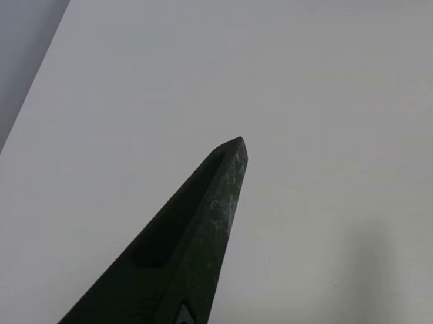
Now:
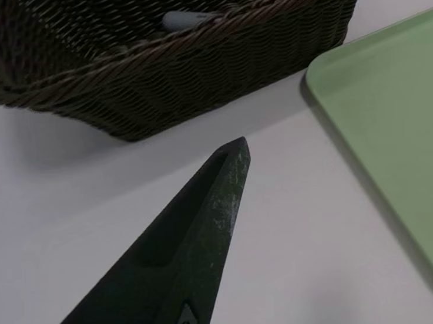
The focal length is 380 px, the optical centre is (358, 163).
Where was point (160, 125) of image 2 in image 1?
out of view
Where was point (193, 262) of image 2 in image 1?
on the gripper
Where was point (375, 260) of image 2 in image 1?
out of view
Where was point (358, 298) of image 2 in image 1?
out of view
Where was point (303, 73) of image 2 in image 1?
out of view
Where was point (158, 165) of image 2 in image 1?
out of view
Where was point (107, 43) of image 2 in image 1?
out of view
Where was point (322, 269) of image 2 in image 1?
out of view
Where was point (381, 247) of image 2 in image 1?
out of view
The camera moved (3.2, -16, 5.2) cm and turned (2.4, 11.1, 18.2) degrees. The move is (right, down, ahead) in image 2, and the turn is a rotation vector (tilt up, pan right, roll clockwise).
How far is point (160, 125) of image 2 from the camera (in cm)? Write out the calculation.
In image 1: out of view, so can't triangulate
Estimated depth ~ 33.3 cm
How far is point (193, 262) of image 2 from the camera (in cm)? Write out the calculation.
In image 1: it moves with the camera, so can't triangulate
Estimated depth ~ 8.1 cm
